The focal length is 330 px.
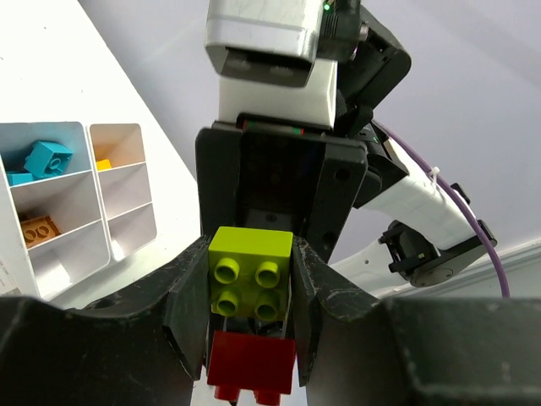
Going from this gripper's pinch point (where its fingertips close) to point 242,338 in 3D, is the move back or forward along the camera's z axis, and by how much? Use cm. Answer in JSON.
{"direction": "back", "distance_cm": 2.2}

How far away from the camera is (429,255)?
432 mm

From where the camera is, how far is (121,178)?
1.470 feet

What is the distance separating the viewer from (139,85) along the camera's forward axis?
0.775m

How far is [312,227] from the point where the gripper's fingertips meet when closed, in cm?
3.5

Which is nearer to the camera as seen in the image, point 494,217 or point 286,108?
point 286,108

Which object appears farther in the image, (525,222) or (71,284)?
(525,222)

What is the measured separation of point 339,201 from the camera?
0.161 metres

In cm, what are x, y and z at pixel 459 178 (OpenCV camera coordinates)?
(41.5, -5.8, 69.9)

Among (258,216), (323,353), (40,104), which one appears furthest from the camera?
(40,104)

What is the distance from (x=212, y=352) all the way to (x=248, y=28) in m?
0.120

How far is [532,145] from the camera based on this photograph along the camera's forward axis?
2.137 feet

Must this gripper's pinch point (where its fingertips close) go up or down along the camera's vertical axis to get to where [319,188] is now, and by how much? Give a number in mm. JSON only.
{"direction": "up", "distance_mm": 25}

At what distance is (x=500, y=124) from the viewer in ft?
2.131

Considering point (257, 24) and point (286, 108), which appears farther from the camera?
point (286, 108)

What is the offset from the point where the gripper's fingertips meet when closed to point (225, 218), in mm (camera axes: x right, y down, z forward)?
(-14, -10, 18)

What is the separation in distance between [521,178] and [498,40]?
27.9 centimetres

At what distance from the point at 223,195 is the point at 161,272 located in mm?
70

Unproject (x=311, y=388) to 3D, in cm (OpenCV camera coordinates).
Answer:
(1.2, 4.5, 8.1)

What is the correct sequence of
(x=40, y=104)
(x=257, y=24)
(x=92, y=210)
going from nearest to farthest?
(x=257, y=24), (x=92, y=210), (x=40, y=104)

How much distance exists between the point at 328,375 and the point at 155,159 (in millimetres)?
664

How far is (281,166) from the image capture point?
0.560 feet

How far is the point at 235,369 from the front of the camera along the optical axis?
0.124 m

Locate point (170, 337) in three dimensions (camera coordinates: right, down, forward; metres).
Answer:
(-0.021, 0.030, 0.075)

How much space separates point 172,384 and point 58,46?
2.186ft

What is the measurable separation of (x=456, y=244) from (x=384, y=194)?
0.166 metres

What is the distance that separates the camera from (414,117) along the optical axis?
0.676 meters
